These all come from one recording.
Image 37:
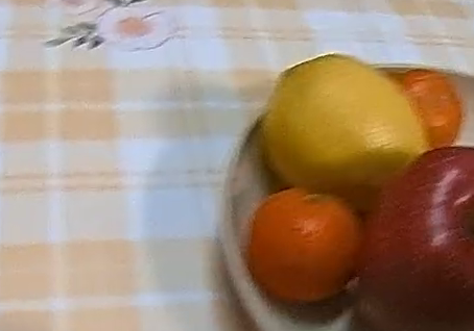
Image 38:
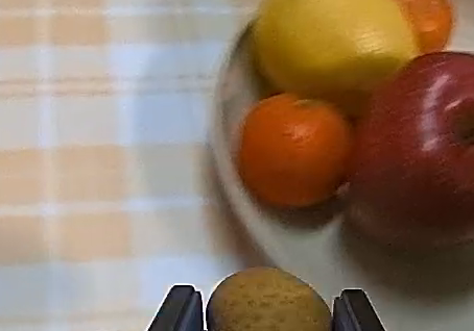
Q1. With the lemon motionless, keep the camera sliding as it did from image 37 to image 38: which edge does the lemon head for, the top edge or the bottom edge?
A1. The top edge.

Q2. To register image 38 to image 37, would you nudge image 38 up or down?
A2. Down.

